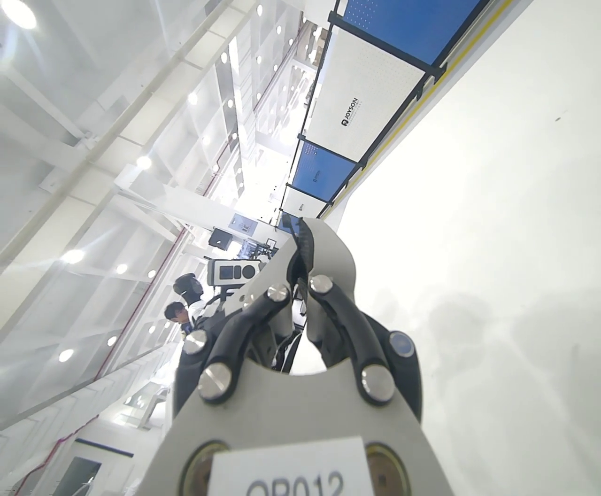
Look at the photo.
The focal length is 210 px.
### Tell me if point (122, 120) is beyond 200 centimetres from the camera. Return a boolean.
true

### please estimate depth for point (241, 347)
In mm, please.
70 millimetres or so.

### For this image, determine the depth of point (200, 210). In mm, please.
About 4030 millimetres from the camera.

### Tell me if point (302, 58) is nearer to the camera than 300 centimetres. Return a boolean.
false

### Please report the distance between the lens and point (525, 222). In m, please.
It's 0.164 metres away.

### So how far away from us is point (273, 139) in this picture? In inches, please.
Point (273, 139) sits about 220.3 inches away.

